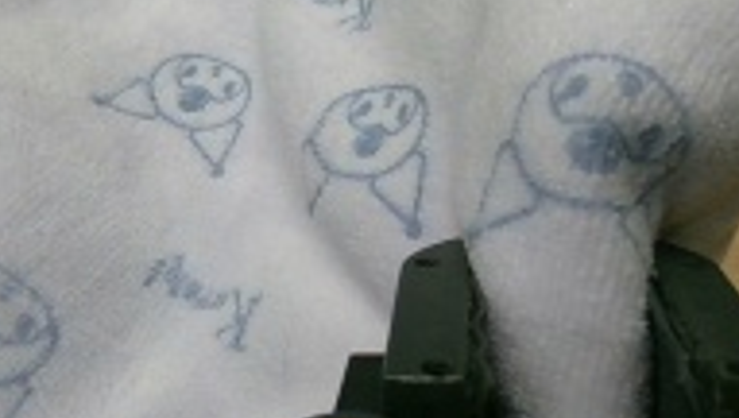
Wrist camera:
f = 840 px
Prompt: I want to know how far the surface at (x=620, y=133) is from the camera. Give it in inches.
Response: about 3.3 inches

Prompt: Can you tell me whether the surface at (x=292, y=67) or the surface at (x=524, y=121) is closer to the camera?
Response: the surface at (x=524, y=121)

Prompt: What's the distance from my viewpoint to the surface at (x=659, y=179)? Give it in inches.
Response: about 3.5 inches

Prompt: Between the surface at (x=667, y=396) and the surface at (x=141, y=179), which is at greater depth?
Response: the surface at (x=141, y=179)

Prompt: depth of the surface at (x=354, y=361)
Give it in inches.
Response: about 3.4 inches

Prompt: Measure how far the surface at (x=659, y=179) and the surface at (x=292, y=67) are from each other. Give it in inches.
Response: about 2.8 inches

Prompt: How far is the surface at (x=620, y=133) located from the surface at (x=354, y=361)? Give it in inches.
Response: about 1.4 inches

